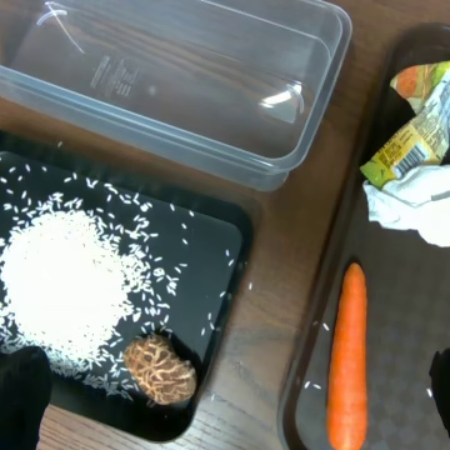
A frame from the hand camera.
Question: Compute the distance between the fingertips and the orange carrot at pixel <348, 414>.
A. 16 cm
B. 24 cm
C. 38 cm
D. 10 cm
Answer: B. 24 cm

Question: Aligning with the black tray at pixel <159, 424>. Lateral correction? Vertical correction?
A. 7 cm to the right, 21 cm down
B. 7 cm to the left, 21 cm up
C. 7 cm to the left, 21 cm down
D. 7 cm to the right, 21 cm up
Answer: C. 7 cm to the left, 21 cm down

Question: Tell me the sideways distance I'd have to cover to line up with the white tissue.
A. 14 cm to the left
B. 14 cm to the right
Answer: B. 14 cm to the right

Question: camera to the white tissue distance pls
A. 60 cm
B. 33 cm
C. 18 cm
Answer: B. 33 cm

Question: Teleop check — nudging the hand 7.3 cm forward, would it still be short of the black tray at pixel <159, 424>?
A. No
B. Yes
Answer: B. Yes

